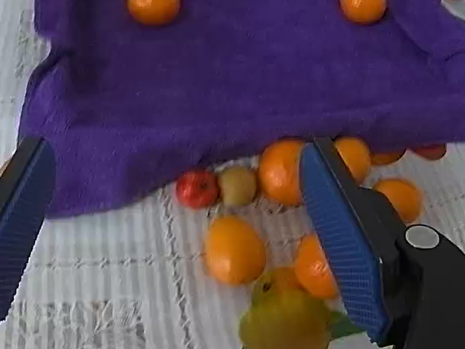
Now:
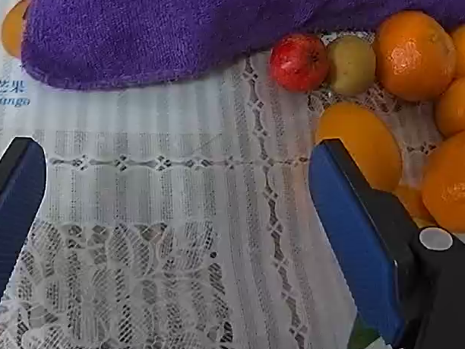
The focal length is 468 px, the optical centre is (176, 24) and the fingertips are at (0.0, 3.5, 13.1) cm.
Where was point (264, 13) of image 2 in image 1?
[163, 162]
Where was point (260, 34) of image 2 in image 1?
[167, 173]
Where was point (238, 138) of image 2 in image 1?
[155, 243]
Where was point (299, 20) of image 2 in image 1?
[193, 161]
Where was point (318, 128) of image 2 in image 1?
[207, 234]
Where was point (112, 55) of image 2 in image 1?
[66, 197]
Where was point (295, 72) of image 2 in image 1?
[191, 198]
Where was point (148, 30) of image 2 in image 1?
[86, 181]
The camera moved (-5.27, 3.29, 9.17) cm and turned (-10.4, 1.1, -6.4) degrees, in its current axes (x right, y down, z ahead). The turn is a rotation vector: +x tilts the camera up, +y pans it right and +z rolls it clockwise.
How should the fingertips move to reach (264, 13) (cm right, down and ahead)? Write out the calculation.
Match in image 1: (163, 162)
Lens distortion: small
With the camera's turn undone = (163, 162) rotated by (10.4, -1.1, 6.4) degrees = (144, 71)
Shift in x = 144 - 264 = -120 px
Pixels from centre = 144 - 176 = -32 px
Depth = (focal length * move right - pixels from centre * move ahead) / shift = (468 * (-5.27) - (-32) * 9.17) / (-120) = (-2466.36 - (-293.44)) / (-120) = -2172.92 / (-120) = 18.1 cm
Right of the camera = (x - centre x) * depth / focal length = (264 - 176) * 18.1 / 468 = 3.4 cm
Down from the camera = (y - centre y) * depth / focal length = (13 - 24) * 18.1 / 468 = -0.4 cm
Offset = (right, down, depth) - fingertips = (3.4, -0.4, 18.1) - (0.0, 3.5, 13.1) = (3.4, -3.9, 5.0) cm
Between the fingers? no
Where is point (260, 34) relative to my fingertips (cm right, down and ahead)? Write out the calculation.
Match in image 1: (167, 173)
Lens distortion: small
With the camera's turn undone = (167, 173) rotated by (10.4, -1.1, 6.4) degrees = (147, 82)
Shift in x = 147 - 260 = -113 px
Pixels from centre = 147 - 176 = -29 px
Depth = (focal length * move right - pixels from centre * move ahead) / shift = (468 * (-5.27) - (-29) * 9.17) / (-113) = (-2466.36 - (-265.93)) / (-113) = -2200.43 / (-113) = 19.5 cm
Right of the camera = (x - centre x) * depth / focal length = (260 - 176) * 19.5 / 468 = 3.5 cm
Down from the camera = (y - centre y) * depth / focal length = (34 - 24) * 19.5 / 468 = 0.4 cm
Offset = (right, down, depth) - fingertips = (3.5, 0.4, 19.5) - (0.0, 3.5, 13.1) = (3.5, -3.1, 6.4) cm
Between the fingers? no
